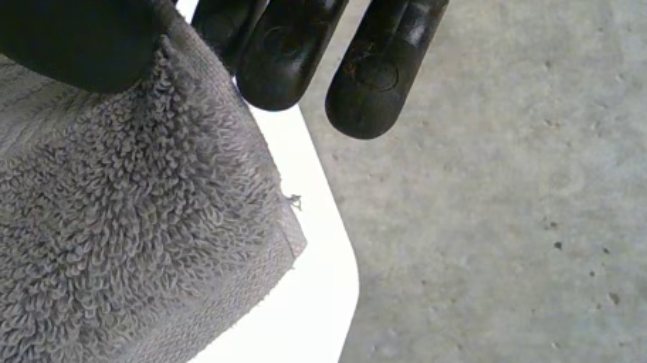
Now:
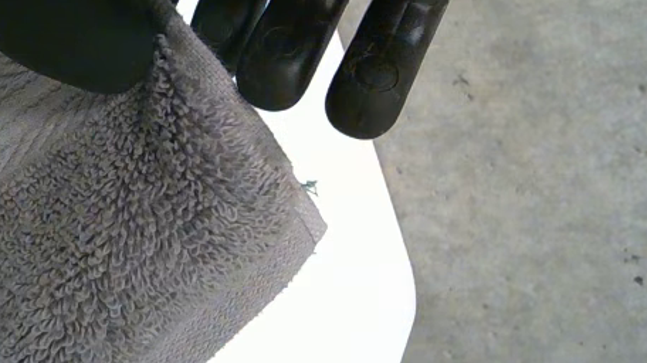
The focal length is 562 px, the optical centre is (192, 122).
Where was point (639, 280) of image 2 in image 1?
[558, 245]
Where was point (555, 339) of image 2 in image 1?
[489, 308]
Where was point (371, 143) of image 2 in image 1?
[305, 132]
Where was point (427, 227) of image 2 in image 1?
[365, 210]
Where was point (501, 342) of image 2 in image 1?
[441, 315]
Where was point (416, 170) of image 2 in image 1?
[350, 156]
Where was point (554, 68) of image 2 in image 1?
[469, 49]
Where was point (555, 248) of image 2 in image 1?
[483, 221]
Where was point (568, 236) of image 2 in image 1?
[493, 208]
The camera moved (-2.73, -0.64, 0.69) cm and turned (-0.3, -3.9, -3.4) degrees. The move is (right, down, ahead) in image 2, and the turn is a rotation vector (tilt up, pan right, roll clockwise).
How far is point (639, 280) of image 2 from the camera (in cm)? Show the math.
Same point in image 1: (558, 245)
Lens distortion: too large to triangulate
Depth by eye: about 54.0 cm
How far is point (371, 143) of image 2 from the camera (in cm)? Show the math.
Same point in image 1: (305, 132)
Lens distortion: small
Corrected for the turn = (305, 132) rotated by (0.3, 3.9, 3.4) degrees = (345, 137)
Parallax in x = 345 - 371 = -26 px
Pixels from centre = 345 - 192 = 153 px
Depth = (focal length * move right - pixels from centre * move ahead) / parallax = (562 * (-2.73) - 153 * 0.69) / (-26) = (-1534.26 - 105.57) / (-26) = -1639.83 / (-26) = 63.1 cm
